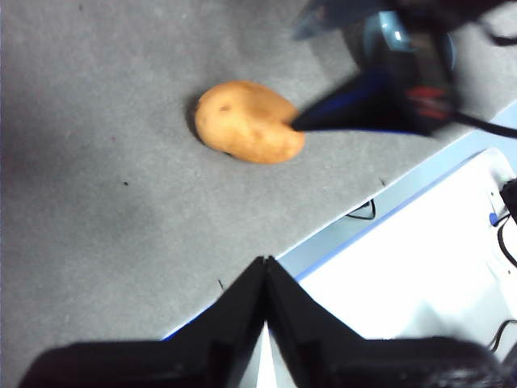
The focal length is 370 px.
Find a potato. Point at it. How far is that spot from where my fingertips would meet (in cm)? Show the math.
Where the fingertips would meet: at (267, 282), depth ≈ 12.3 cm
Potato: at (243, 119), depth ≈ 28.0 cm
Forward = object depth - fingertip depth = 28.0 - 12.3 = 15.7 cm
Right of the fingertips ≈ -1.7 cm
Down from the fingertips ≈ -8.7 cm
Straight-line distance = √(forward² + right² + down²) = √(15.7² + (-1.7)² + (-8.7)²) = 18.0 cm
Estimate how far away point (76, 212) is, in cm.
25.8
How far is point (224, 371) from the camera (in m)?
0.067
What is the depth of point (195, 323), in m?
0.086
